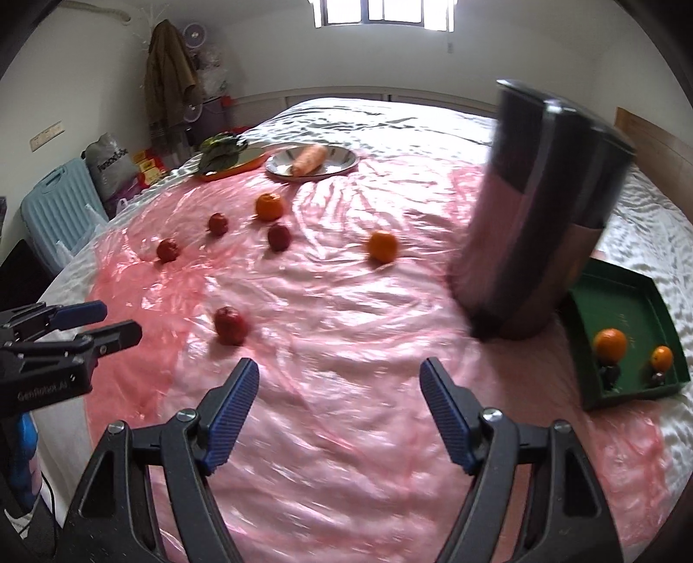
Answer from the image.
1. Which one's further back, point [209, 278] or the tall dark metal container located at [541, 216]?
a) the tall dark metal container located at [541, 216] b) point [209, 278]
b) point [209, 278]
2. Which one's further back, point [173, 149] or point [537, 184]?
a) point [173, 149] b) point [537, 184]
a) point [173, 149]
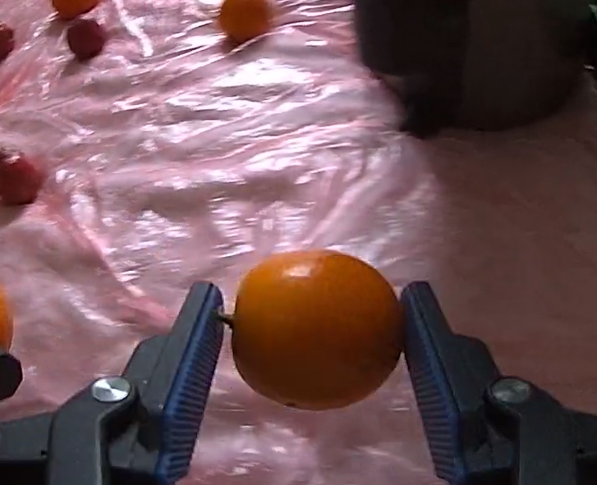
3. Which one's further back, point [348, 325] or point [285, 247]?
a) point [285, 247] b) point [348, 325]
a) point [285, 247]
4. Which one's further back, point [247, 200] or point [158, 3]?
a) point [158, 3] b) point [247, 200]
a) point [158, 3]
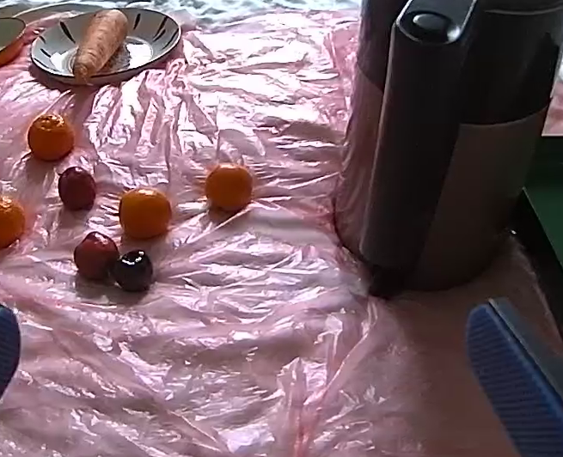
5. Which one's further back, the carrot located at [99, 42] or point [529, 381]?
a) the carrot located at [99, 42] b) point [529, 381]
a) the carrot located at [99, 42]
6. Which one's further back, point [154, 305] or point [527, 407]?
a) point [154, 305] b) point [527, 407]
a) point [154, 305]
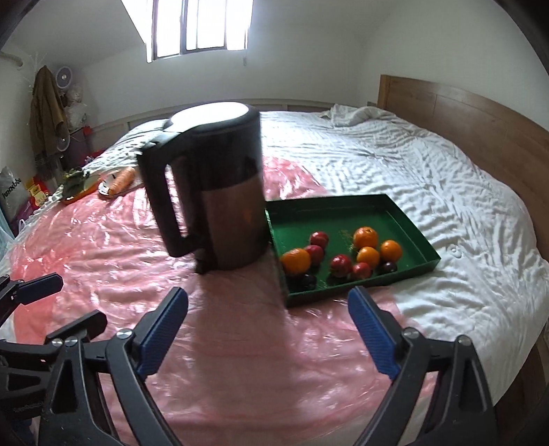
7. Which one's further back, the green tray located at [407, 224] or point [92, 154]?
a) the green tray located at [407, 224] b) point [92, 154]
b) point [92, 154]
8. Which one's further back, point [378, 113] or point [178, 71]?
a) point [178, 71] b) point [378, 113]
a) point [178, 71]
